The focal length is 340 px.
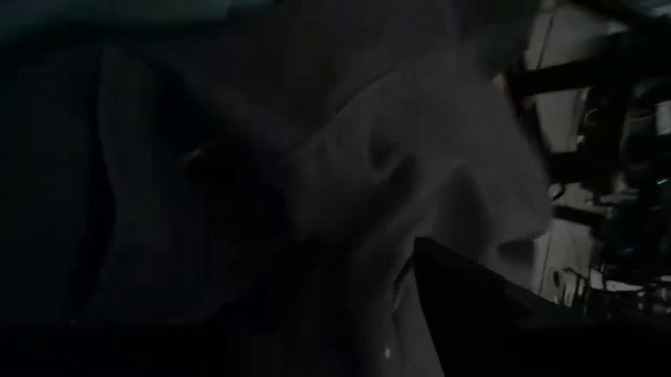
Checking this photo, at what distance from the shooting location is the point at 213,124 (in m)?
0.112

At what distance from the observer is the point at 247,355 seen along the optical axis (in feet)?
0.137

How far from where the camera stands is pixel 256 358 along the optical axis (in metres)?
0.045
